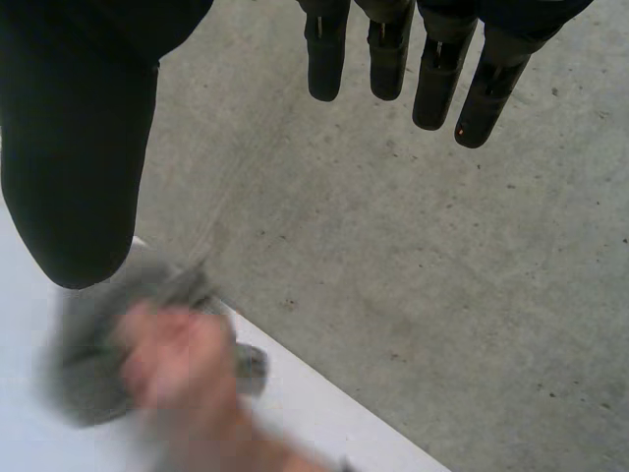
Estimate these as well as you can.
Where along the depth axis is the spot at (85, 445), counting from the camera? The spot at (85, 445) has a depth from the camera of 0.34 metres.
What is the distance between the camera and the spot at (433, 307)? From where the picture was taken, the spot at (433, 307) is about 0.64 metres away.
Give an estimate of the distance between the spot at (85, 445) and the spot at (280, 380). The vector from the spot at (85, 445) to the spot at (280, 380) has a length of 0.31 metres.
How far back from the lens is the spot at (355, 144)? From the lens, the spot at (355, 144) is about 0.65 metres away.
